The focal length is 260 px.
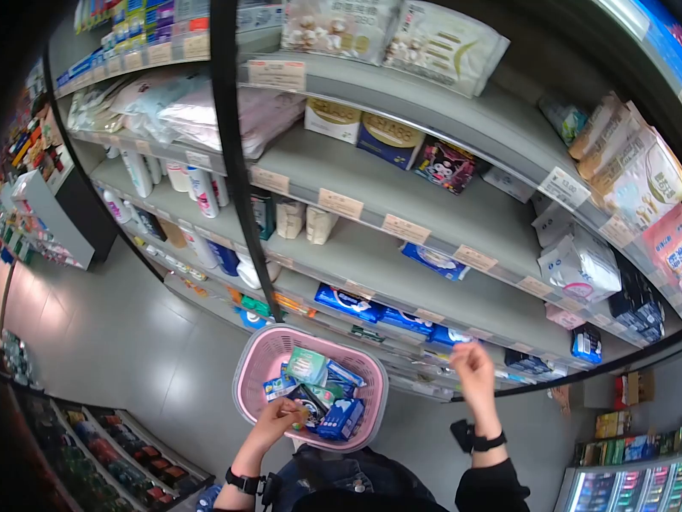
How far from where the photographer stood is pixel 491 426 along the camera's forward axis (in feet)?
0.993

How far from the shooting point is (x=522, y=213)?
0.368 metres

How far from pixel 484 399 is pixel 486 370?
4.9 centimetres

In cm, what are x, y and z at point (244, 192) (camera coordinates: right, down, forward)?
(-13.6, -8.8, 34.2)

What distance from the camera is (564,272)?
25.2 cm

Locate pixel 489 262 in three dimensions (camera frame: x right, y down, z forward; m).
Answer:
(0.186, 0.007, 0.293)

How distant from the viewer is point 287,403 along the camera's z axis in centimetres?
46.9

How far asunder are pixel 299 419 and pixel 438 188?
47.5cm

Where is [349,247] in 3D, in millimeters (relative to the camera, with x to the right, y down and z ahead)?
(17, -17, 522)

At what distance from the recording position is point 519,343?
43.8cm

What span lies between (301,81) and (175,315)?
1531mm

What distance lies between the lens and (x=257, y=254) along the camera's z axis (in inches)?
18.48

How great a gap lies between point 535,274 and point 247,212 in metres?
0.430

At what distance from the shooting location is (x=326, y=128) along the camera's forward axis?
14.92 inches

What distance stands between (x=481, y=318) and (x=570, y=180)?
1.168 feet

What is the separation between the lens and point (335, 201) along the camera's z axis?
1.035 ft

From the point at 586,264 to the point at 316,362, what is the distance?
2.444ft

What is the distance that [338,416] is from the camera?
0.646 meters
